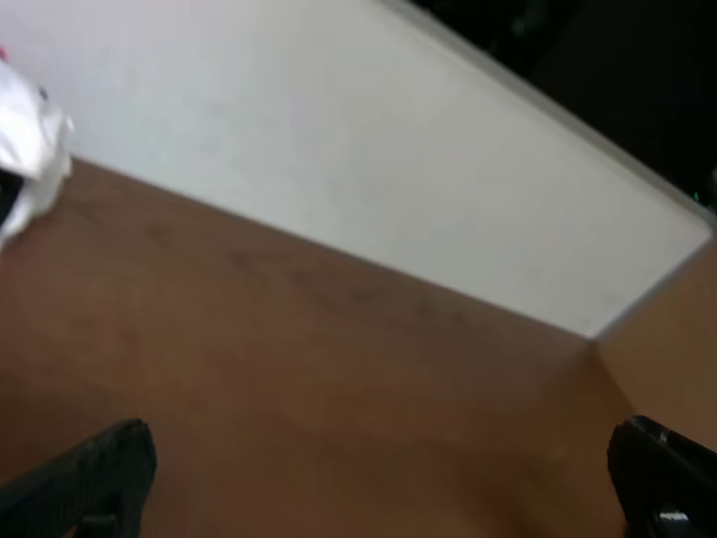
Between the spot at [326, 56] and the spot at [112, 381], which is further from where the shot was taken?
The spot at [326, 56].
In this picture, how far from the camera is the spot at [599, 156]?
~80.5 cm.
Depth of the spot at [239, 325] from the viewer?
~59.7 cm.
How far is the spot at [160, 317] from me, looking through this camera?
~54.5 cm.
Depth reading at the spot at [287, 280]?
~70.8 cm.
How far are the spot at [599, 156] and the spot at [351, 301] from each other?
~48.9 cm.
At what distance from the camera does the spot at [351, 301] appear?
~75.3 cm.
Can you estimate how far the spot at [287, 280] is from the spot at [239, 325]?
~12.9 cm.
